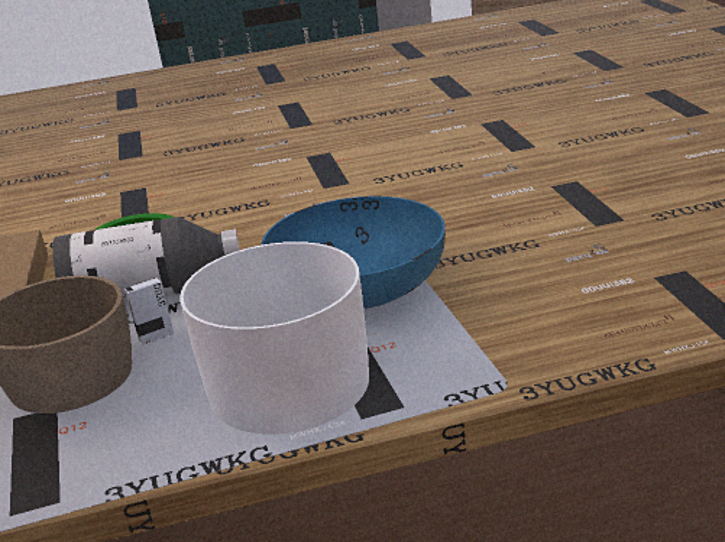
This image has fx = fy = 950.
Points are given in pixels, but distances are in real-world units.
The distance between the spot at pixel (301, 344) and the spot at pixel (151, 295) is 20.6 cm.
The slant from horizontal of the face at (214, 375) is 88°.
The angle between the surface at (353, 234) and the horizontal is 48°.
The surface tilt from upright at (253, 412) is 3°.
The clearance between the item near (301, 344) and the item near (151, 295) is 7.8 cm.
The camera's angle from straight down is 63°.
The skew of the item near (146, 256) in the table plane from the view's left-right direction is 8°.
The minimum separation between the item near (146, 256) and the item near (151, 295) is 3.9 cm.
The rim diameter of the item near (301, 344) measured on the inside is 12.4 cm.
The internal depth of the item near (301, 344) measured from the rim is 8.7 cm.
